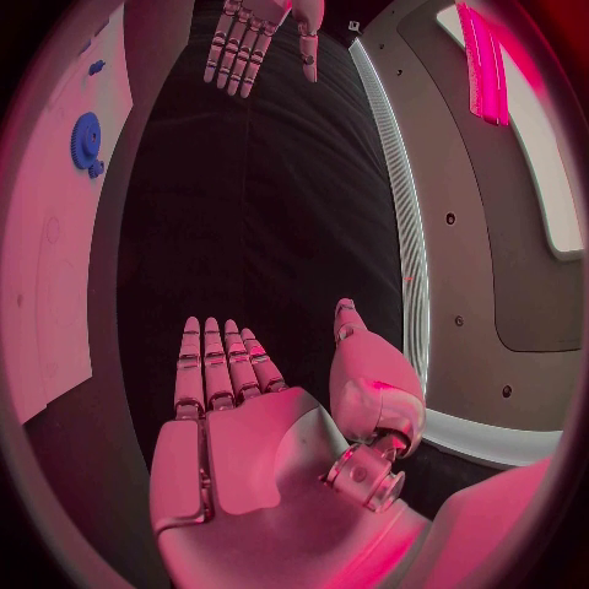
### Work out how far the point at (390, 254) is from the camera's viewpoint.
Approximately 109.1 cm

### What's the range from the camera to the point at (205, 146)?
Approximately 52.8 cm

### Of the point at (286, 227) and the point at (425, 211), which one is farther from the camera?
The point at (425, 211)

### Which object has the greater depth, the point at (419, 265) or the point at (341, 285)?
The point at (419, 265)

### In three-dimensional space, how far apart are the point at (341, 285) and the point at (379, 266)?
Approximately 39.8 cm

